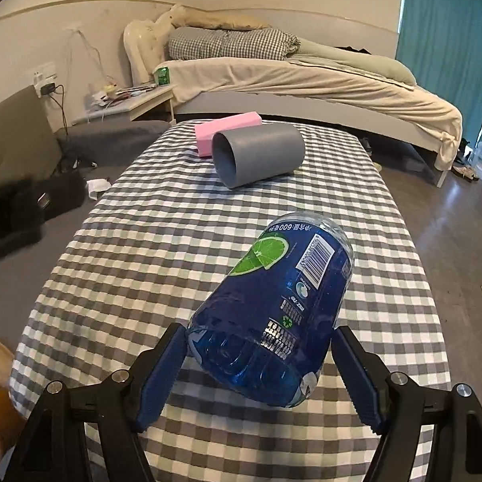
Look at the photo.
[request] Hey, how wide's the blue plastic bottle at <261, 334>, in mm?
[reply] 58 mm.
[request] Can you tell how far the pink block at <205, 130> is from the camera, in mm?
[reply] 305 mm.
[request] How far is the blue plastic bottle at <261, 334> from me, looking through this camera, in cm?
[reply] 8.7 cm.
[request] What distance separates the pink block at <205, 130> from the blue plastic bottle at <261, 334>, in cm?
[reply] 31.4 cm.
